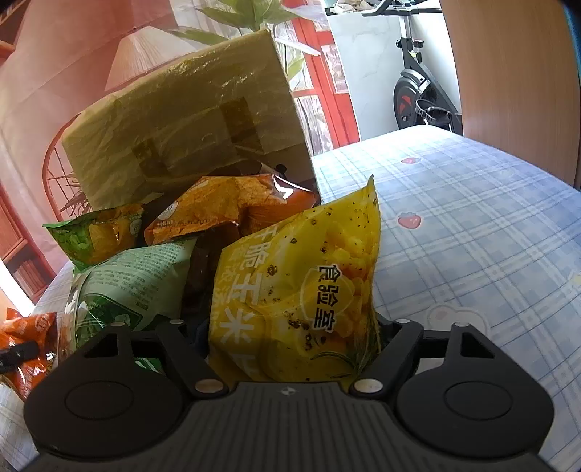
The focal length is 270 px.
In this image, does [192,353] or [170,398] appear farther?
[192,353]

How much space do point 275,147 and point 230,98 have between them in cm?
7.2

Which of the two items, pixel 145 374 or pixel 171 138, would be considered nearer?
pixel 145 374

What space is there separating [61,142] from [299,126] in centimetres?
30.0

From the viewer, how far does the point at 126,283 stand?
0.149 m

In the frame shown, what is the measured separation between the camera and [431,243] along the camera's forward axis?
0.214 metres

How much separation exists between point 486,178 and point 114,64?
762 mm

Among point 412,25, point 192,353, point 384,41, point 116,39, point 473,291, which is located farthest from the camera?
point 384,41

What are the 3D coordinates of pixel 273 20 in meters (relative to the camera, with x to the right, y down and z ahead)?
(-0.034, -0.553, 0.513)

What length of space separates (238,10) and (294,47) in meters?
0.179

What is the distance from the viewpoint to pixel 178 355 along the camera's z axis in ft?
0.225

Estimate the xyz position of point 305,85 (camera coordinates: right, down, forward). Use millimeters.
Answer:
(46, -403, 617)

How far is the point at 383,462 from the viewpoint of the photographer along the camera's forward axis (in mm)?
33

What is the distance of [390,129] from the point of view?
5.008ft

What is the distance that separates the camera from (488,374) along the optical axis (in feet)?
0.165

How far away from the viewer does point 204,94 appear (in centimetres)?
24.1

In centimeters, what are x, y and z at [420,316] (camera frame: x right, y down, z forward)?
(8.9, 4.9, 16.3)

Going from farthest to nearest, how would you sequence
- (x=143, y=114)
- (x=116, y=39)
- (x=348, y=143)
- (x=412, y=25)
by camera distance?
(x=412, y=25), (x=348, y=143), (x=116, y=39), (x=143, y=114)

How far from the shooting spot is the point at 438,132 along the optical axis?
0.429 metres

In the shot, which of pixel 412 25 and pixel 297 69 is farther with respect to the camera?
pixel 412 25

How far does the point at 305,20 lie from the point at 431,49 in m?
0.850

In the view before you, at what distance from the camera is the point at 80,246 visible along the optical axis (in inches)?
9.04

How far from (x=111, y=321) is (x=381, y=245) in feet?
0.721
